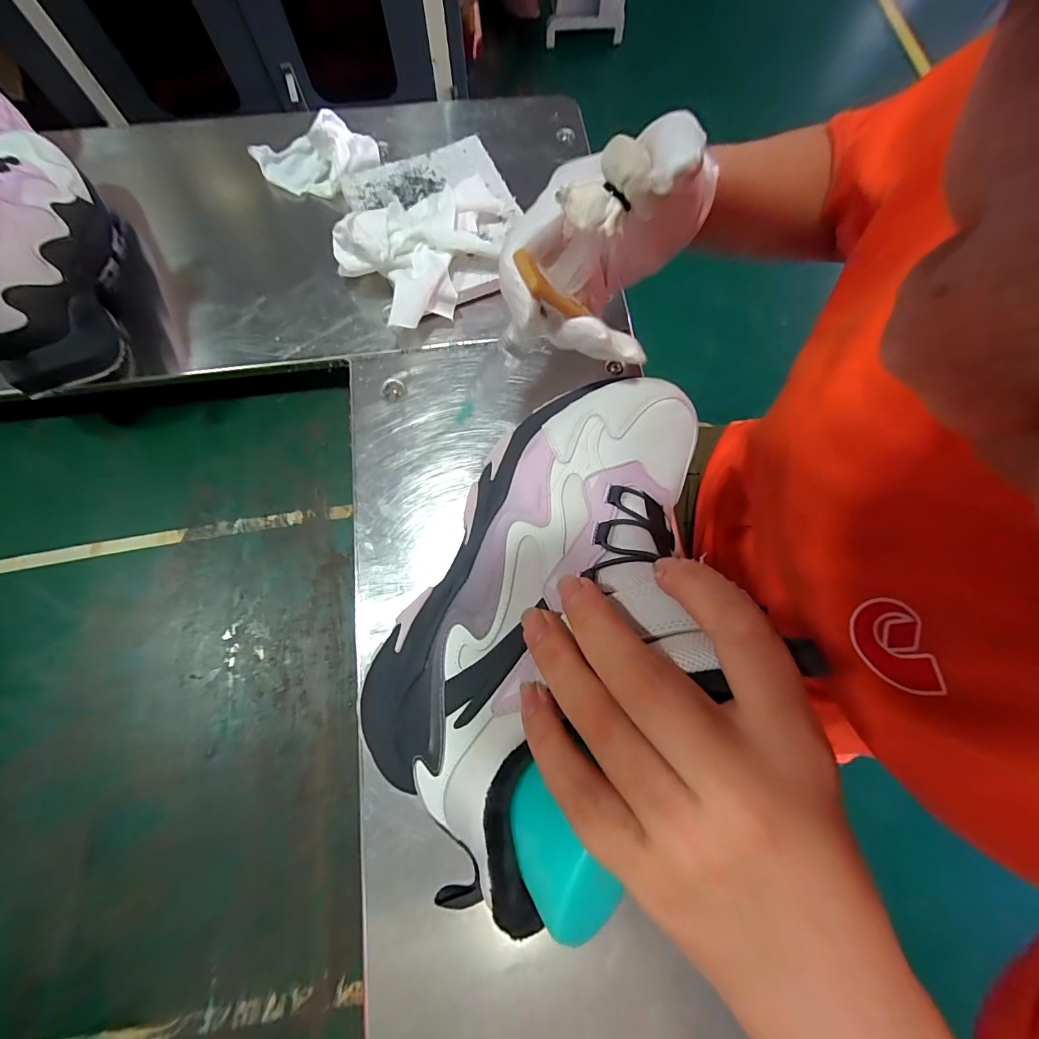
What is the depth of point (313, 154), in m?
0.39
